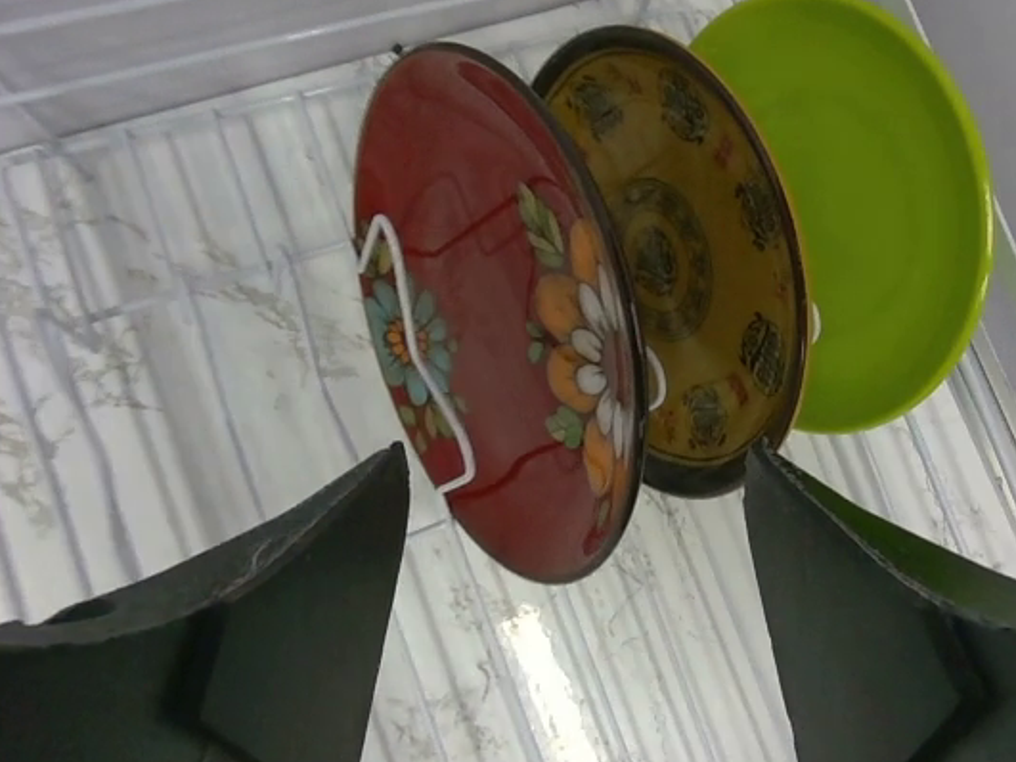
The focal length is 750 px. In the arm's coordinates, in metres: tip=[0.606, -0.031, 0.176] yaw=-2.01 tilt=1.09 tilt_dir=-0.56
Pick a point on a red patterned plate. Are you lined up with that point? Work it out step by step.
Red patterned plate: at (525, 324)
Where the gripper would land if it went straight down: (516, 487)
Gap right in the picture ~ -0.002 m
Gap up in the picture ~ 0.043 m
Picture right, in the arm's axes = (cos(yaw), sin(yaw)) = (cos(-2.01), sin(-2.01)) = (-0.425, -0.905)
Picture up, in the arm's axes = (-sin(yaw), cos(yaw)) = (0.905, -0.425)
Move = gap right * picture right + gap up * picture up = -0.002 * (-0.425, -0.905) + 0.043 * (0.905, -0.425) = (0.040, -0.016) m
Target = tip + move = (0.606, -0.031) + (0.040, -0.016) = (0.646, -0.047) m
Length of the move = sqrt(0.040**2 + (-0.016)**2) = 0.043 m
Lined up (within 0.02 m)? 0.043 >= 0.02, so no
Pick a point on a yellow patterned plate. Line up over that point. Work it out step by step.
Yellow patterned plate: at (699, 213)
Where the gripper would land if it went straight down: (516, 487)
Gap right in the picture ~ 0.049 m
Gap up in the picture ~ 0.079 m
Picture right, in the arm's axes = (cos(yaw), sin(yaw)) = (cos(-2.01), sin(-2.01)) = (-0.425, -0.905)
Picture up, in the arm's axes = (-sin(yaw), cos(yaw)) = (0.905, -0.425)
Move = gap right * picture right + gap up * picture up = 0.049 * (-0.425, -0.905) + 0.079 * (0.905, -0.425) = (0.051, -0.078) m
Target = tip + move = (0.606, -0.031) + (0.051, -0.078) = (0.657, -0.109) m
Length of the move = sqrt(0.051**2 + (-0.078)**2) = 0.093 m
Already lined up (within 0.02 m)? 0.093 >= 0.02, so no
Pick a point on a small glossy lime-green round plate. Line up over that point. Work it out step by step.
Small glossy lime-green round plate: at (861, 117)
Where the gripper would land if it went straight down: (516, 487)
Gap right in the picture ~ 0.101 m
Gap up in the picture ~ 0.112 m
Picture right, in the arm's axes = (cos(yaw), sin(yaw)) = (cos(-2.01), sin(-2.01)) = (-0.425, -0.905)
Picture up, in the arm's axes = (-sin(yaw), cos(yaw)) = (0.905, -0.425)
Move = gap right * picture right + gap up * picture up = 0.101 * (-0.425, -0.905) + 0.112 * (0.905, -0.425) = (0.058, -0.139) m
Target = tip + move = (0.606, -0.031) + (0.058, -0.139) = (0.664, -0.170) m
Length of the move = sqrt(0.058**2 + (-0.139)**2) = 0.151 m
Already lined up (within 0.02 m)? 0.151 >= 0.02, so no
